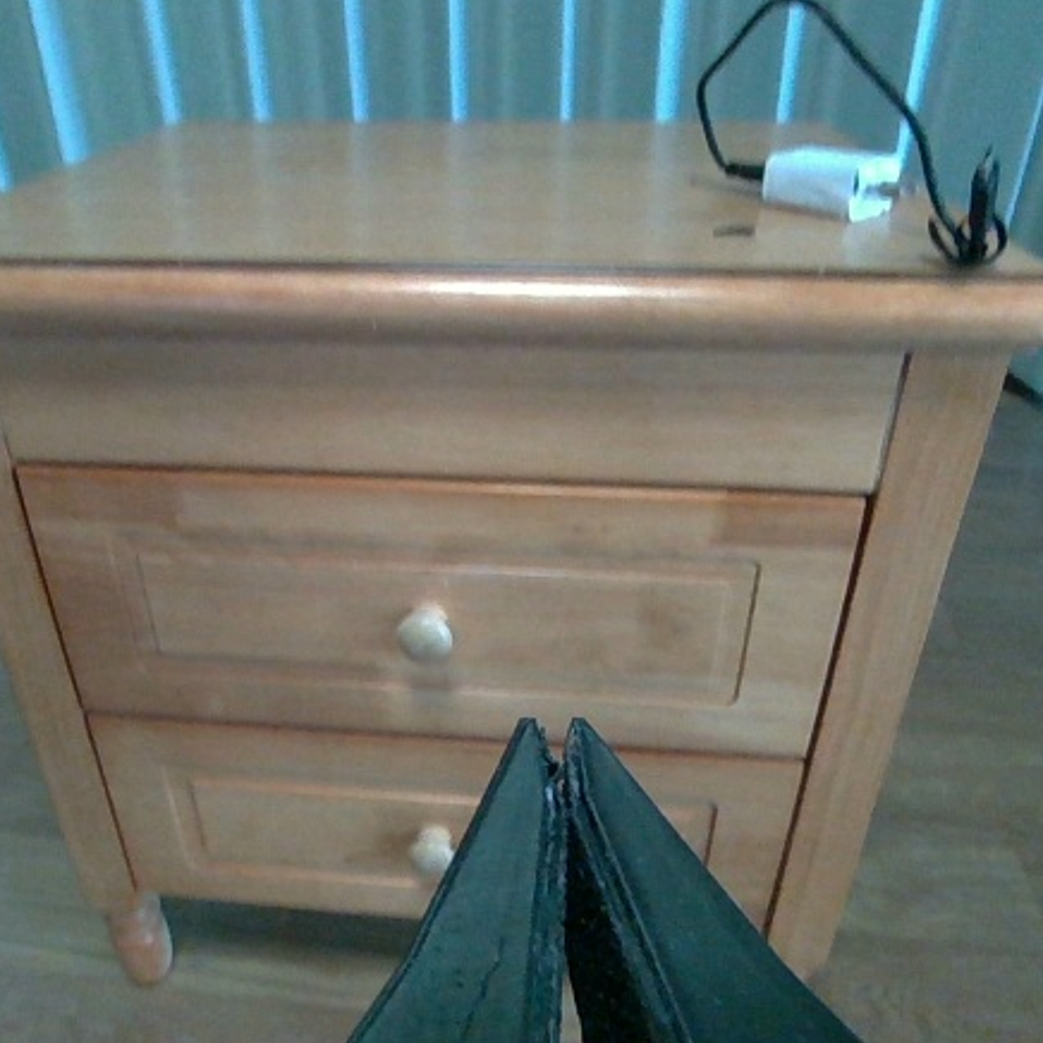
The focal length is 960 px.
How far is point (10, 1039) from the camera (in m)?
0.61
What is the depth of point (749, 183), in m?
0.48
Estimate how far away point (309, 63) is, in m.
1.29
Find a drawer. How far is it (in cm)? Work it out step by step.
Pixel: (223, 599)
Endpoints: (48, 588), (836, 627)
Size in the image = sqrt((836 - 48)^2 + (627 - 588)^2) = 789 px
Real size: about 36.8 cm
Distance = focal length * real size / size in the image = 960 * 36.8 / 789 = 44.8 cm
